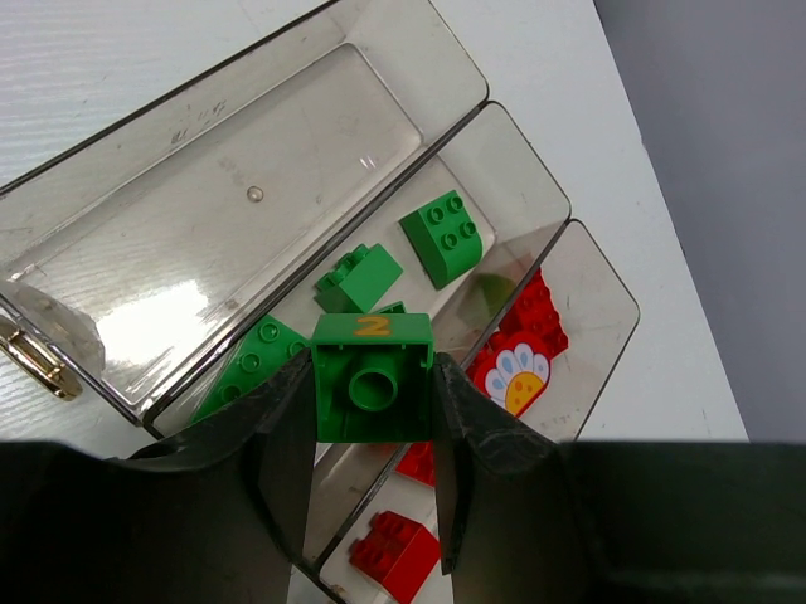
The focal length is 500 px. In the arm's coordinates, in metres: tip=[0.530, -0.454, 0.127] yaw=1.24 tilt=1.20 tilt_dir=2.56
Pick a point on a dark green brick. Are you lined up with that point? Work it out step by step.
Dark green brick: pixel (374, 359)
Where the gripper would land, going straight down: (375, 362)
Gap right in the picture ≈ -0.008 m
Gap up in the picture ≈ -0.001 m
Picture right, in the arm's axes = (cos(yaw), sin(yaw)) = (cos(1.24), sin(1.24)) = (0.325, 0.946)
Picture up, in the arm's axes = (-sin(yaw), cos(yaw)) = (-0.946, 0.325)
Move = gap right · picture right + gap up · picture up = -0.008 · (0.325, 0.946) + (-0.001) · (-0.946, 0.325) = (-0.002, -0.008) m
New position = tip + move = (0.530, -0.454) + (-0.002, -0.008) = (0.528, -0.462) m
Length of the move = √((-0.002)² + (-0.008)²) = 0.008 m
Lined up (within 0.02 m)? 0.008 < 0.02, so yes
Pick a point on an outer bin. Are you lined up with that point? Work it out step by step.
Outer bin: pixel (252, 164)
Where the gripper would land, going straight down: (375, 362)
Gap right in the picture ≈ -0.017 m
Gap up in the picture ≈ 0.109 m
Picture right, in the arm's axes = (cos(yaw), sin(yaw)) = (cos(1.24), sin(1.24)) = (0.325, 0.946)
Picture up, in the arm's axes = (-sin(yaw), cos(yaw)) = (-0.946, 0.325)
Move = gap right · picture right + gap up · picture up = -0.017 · (0.325, 0.946) + 0.109 · (-0.946, 0.325) = (-0.109, 0.019) m
New position = tip + move = (0.530, -0.454) + (-0.109, 0.019) = (0.421, -0.435) m
Length of the move = √((-0.109)² + 0.019²) = 0.111 m
Lined up (within 0.02 m)? 0.111 ≥ 0.02, so no
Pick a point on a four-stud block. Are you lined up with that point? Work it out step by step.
Four-stud block: pixel (441, 237)
Where the gripper would land, going straight down: (375, 362)
Gap right in the picture ≈ 0.083 m
Gap up in the picture ≈ 0.084 m
Picture right, in the arm's axes = (cos(yaw), sin(yaw)) = (cos(1.24), sin(1.24)) = (0.325, 0.946)
Picture up, in the arm's axes = (-sin(yaw), cos(yaw)) = (-0.946, 0.325)
Move = gap right · picture right + gap up · picture up = 0.083 · (0.325, 0.946) + 0.084 · (-0.946, 0.325) = (-0.052, 0.106) m
New position = tip + move = (0.530, -0.454) + (-0.052, 0.106) = (0.478, -0.348) m
Length of the move = √((-0.052)² + 0.106²) = 0.118 m
Lined up (within 0.02 m)? 0.118 ≥ 0.02, so no
